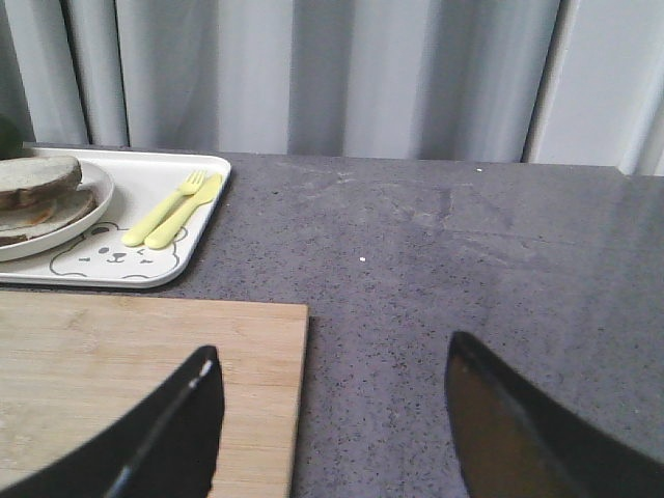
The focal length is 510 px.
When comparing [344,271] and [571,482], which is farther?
[344,271]

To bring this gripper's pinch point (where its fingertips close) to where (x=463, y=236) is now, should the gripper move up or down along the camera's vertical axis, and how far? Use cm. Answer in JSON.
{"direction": "up", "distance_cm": 3.3}

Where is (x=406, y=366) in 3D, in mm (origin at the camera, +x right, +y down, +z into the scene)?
(58, 96, 380)

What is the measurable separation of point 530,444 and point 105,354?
13.65 inches

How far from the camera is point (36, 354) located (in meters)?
0.359

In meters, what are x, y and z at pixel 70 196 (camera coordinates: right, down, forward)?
(-0.268, -0.042, 0.533)

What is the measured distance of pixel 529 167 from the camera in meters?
0.693

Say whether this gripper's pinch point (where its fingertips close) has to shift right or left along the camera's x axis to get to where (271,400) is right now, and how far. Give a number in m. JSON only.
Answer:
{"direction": "left", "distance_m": 0.040}

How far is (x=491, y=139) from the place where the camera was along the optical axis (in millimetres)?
701

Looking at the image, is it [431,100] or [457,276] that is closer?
[457,276]

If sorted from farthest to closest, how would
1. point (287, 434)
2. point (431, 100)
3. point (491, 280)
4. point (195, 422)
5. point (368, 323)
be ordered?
point (431, 100)
point (491, 280)
point (368, 323)
point (287, 434)
point (195, 422)

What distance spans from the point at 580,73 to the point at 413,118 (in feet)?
0.681

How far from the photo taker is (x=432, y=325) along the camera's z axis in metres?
0.420

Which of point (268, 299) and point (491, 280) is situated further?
point (491, 280)

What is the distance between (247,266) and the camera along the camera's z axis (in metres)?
0.483

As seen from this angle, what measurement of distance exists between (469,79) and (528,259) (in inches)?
10.88

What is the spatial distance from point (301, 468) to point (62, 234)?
12.73 inches

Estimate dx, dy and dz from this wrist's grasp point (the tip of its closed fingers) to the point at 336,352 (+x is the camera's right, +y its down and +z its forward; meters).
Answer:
(0.003, 0.056, 0.274)

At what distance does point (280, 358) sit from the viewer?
0.361 metres

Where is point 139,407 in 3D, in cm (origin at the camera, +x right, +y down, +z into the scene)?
(-3.2, 2.9, 8.6)

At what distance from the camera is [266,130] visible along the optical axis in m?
0.715

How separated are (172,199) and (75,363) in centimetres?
24.8

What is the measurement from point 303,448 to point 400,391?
82 millimetres

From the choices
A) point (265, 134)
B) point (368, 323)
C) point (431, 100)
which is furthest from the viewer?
point (265, 134)

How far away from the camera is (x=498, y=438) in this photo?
0.085 metres

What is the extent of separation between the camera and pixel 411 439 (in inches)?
12.93

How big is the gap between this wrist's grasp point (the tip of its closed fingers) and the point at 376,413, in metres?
0.245
